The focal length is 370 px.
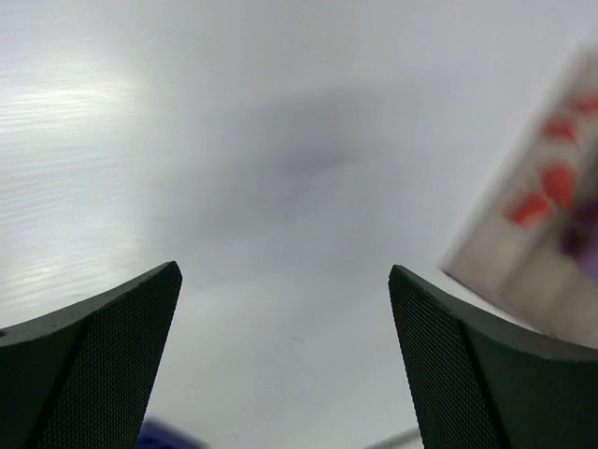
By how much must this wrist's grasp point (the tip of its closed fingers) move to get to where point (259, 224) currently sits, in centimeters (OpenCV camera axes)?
(-2.2, -1.9, 11.5)

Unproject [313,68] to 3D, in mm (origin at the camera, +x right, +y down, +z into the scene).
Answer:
(11, -106, 244)

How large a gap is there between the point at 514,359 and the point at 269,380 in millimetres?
271

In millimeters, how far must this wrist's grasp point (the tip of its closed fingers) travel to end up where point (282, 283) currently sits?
136

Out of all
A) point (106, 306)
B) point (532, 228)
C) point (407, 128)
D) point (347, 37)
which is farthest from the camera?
point (532, 228)

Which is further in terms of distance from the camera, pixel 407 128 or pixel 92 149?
pixel 407 128

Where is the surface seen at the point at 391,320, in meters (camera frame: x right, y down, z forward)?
(0.084, 0.083, 0.323)

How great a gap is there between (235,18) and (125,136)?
0.10 meters

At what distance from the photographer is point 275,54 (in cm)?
23.5

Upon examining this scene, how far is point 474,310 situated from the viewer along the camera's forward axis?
0.10 m

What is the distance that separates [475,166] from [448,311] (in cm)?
24.5

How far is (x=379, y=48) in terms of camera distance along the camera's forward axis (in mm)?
252

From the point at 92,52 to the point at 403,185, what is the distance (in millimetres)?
227

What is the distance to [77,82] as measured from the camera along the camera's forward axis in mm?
209

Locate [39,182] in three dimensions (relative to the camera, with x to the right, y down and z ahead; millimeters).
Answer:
(-155, -26, 218)

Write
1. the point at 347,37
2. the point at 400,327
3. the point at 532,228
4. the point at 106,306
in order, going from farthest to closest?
the point at 532,228, the point at 347,37, the point at 400,327, the point at 106,306

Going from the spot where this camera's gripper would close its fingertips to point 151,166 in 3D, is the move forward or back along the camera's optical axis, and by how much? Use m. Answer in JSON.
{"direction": "forward", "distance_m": 0.084}

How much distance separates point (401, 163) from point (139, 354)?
230 mm

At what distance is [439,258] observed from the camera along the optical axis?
31.8cm

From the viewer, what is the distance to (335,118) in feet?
0.84

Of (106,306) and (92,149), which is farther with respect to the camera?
(92,149)

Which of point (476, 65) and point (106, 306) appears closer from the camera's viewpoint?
point (106, 306)

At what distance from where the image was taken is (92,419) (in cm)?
8.9

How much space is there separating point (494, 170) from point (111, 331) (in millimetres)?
312

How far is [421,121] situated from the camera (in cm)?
27.7

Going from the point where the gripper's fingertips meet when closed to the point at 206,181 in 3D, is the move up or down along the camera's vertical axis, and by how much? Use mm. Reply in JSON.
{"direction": "up", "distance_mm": 48}

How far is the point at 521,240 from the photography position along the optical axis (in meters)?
0.34
